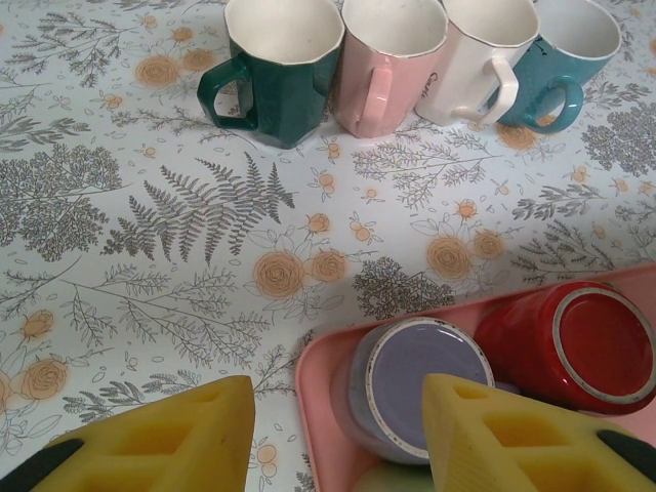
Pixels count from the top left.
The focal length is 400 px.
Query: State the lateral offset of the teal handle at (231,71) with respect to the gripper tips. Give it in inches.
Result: left: 2.8 inches
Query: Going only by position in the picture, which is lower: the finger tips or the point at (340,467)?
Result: the point at (340,467)
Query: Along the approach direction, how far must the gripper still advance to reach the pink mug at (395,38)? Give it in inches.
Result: roughly 12.0 inches
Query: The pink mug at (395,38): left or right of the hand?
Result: right
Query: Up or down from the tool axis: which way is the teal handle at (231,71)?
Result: up
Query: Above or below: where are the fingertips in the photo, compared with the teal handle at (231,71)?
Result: below
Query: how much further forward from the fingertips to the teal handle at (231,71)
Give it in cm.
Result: roughly 22.3 centimeters
